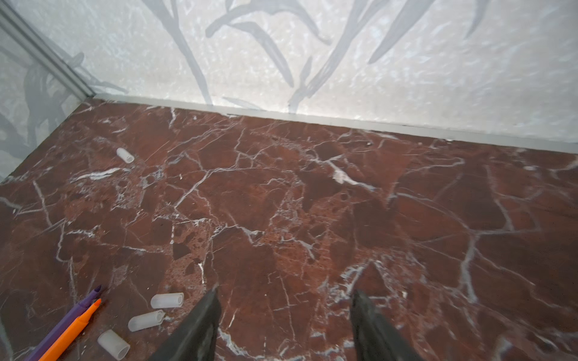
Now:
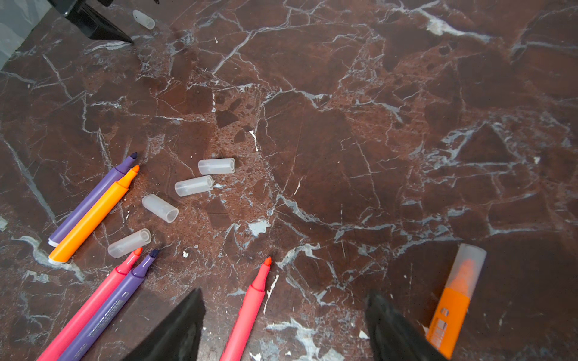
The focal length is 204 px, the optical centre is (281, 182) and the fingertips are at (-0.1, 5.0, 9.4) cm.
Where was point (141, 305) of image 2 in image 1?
out of view
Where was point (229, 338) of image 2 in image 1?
out of view
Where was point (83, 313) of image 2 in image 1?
out of view
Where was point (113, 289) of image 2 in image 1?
out of view
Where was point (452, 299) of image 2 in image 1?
out of view
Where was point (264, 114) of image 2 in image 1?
[212, 247]
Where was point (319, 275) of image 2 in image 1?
out of view
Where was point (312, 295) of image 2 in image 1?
out of view
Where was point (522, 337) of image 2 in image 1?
out of view
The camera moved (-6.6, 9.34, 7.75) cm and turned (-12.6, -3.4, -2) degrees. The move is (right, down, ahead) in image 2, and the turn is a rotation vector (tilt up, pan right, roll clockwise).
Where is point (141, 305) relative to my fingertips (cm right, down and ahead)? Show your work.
Match in image 1: out of view, so can't triangulate
Estimated depth ≈ 19.5 cm
Right of the camera ≈ -13.5 cm
Down from the camera ≈ 11.1 cm
From the fingertips = (right, down, depth) − fingertips = (-13.5, 11.1, 19.5) − (-0.1, 5.0, 9.4) = (-13.4, 6.1, 10.1) cm
Between the fingers? no
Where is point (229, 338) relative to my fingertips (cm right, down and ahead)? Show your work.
Match in image 1: out of view, so can't triangulate
Estimated depth ≈ 17.4 cm
Right of the camera ≈ -4.5 cm
Down from the camera ≈ 12.6 cm
From the fingertips = (right, down, depth) − fingertips = (-4.5, 12.6, 17.4) − (-0.1, 5.0, 9.4) = (-4.4, 7.6, 8.0) cm
Between the fingers? no
